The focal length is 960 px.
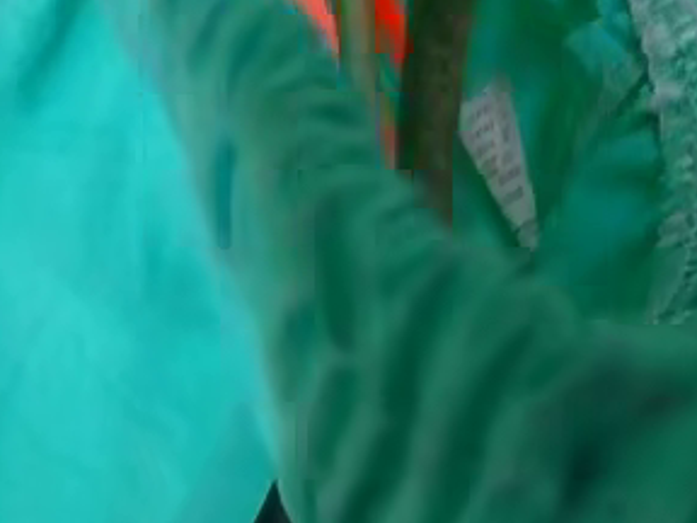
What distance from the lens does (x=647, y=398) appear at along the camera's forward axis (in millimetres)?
69

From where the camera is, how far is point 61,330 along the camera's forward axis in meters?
0.18

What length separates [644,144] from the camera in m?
0.12

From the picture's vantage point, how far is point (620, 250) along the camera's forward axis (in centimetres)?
11.7

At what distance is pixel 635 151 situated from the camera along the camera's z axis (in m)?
0.12

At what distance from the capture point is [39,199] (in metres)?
0.19

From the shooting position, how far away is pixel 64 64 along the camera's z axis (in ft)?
0.58

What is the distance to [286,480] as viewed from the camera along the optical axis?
7.1 centimetres

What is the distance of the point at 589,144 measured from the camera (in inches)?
4.80

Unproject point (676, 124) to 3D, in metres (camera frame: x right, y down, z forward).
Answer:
(0.039, -0.016, 0.118)
